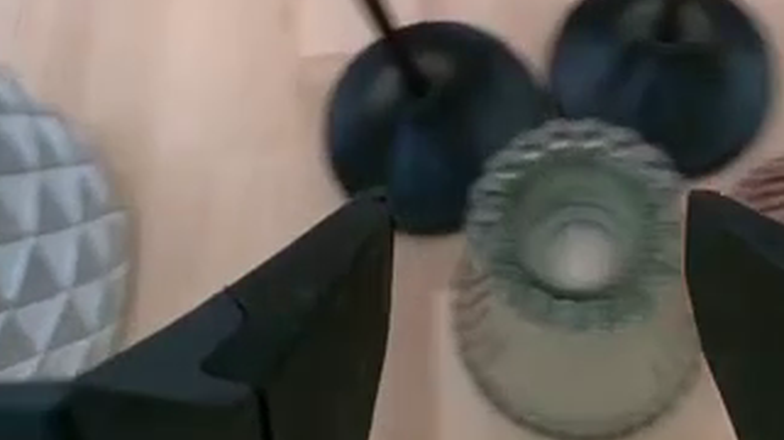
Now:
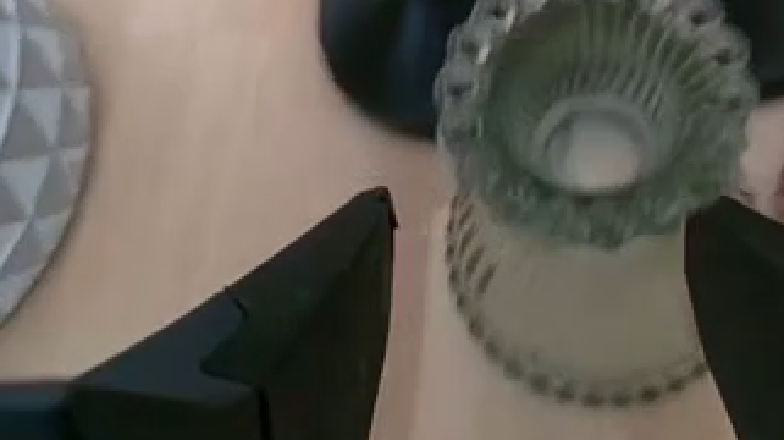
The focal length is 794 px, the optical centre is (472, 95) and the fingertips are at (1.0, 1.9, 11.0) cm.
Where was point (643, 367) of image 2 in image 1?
[623, 412]
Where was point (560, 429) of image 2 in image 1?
out of view
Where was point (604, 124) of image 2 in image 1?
[584, 231]
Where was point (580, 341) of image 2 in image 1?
[571, 396]
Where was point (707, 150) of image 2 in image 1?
[659, 258]
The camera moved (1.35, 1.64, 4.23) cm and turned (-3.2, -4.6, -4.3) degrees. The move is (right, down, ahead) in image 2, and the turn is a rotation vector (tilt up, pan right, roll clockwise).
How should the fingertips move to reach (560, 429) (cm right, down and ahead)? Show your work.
Same point in image 1: out of view, so can't triangulate
Depth by eye: about 16.6 cm
Right of the camera = (x - centre x) * depth / focal length = (560 - 472) * 16.6 / 794 = 1.8 cm
Down from the camera = (y - centre y) * depth / focal length = (429 - 95) * 16.6 / 794 = 7.0 cm
Offset = (right, down, depth) - fingertips = (1.8, 7.0, 16.6) - (1.0, 1.9, 11.0) = (0.8, 5.1, 5.6) cm
Between the fingers? no
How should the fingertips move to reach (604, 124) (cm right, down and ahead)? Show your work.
Same point in image 1: (584, 231)
Lens distortion: small
Corrected for the turn = (584, 231) rotated by (3.2, 4.6, 4.3) degrees = (640, 198)
Shift in y = 198 - 124 = 74 px
Pixels from centre = 198 - 95 = 103 px
Depth = (focal length * move down - pixels from centre * move ahead) / shift = (794 * 1.64 - 103 * 4.23) / 74 = (1302.16 - 435.69) / 74 = 866.47 / 74 = 11.7 cm
Right of the camera = (x - centre x) * depth / focal length = (604 - 472) * 11.7 / 794 = 1.9 cm
Down from the camera = (y - centre y) * depth / focal length = (124 - 95) * 11.7 / 794 = 0.4 cm
Offset = (right, down, depth) - fingertips = (1.9, 0.4, 11.7) - (1.0, 1.9, 11.0) = (0.9, -1.5, 0.7) cm
Between the fingers? maybe
